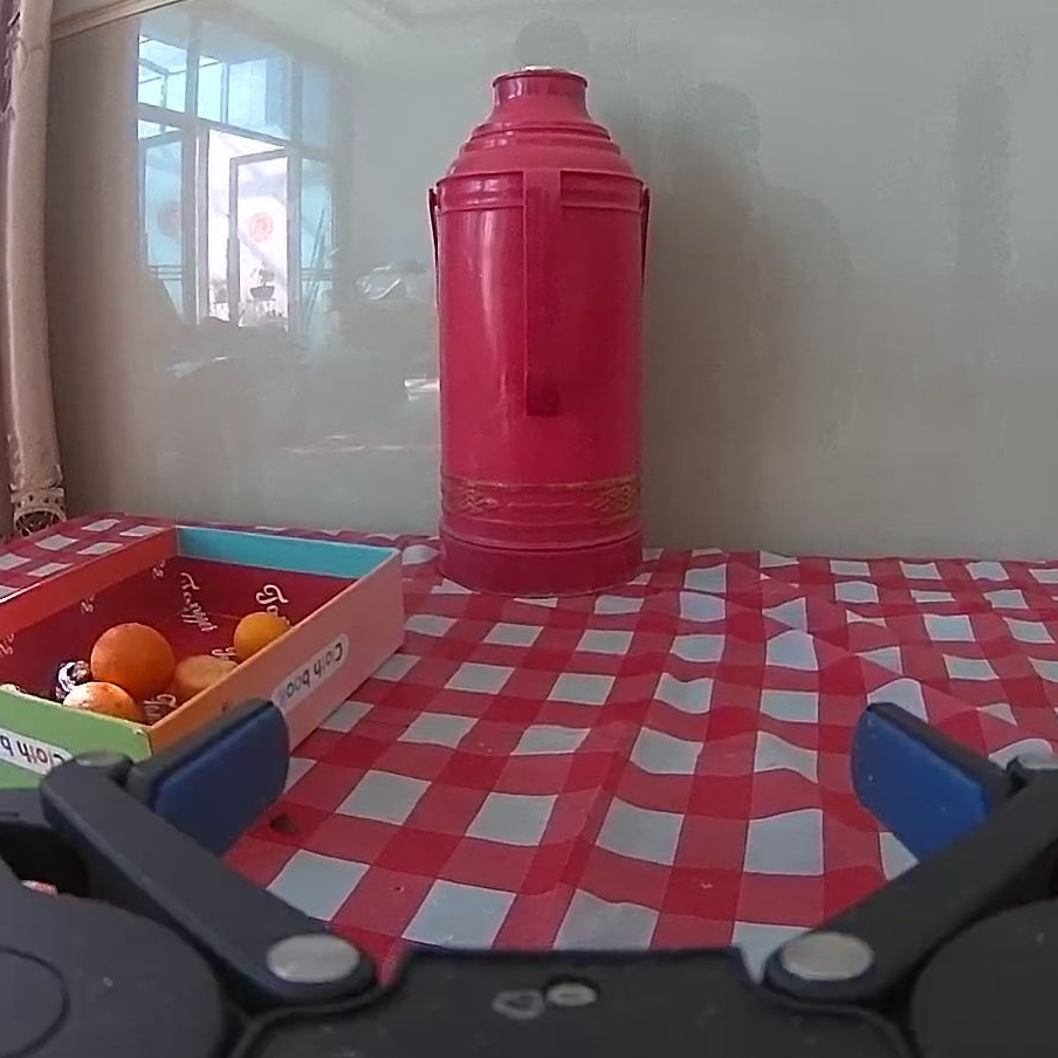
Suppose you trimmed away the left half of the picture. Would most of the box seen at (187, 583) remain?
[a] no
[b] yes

[a] no

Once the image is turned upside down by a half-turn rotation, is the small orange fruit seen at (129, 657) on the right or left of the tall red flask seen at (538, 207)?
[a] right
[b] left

[a] right

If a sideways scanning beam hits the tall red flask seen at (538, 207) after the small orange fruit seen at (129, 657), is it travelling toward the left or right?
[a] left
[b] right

[b] right

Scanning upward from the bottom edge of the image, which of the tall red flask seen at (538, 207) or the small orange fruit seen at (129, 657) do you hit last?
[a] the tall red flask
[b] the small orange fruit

[a] the tall red flask

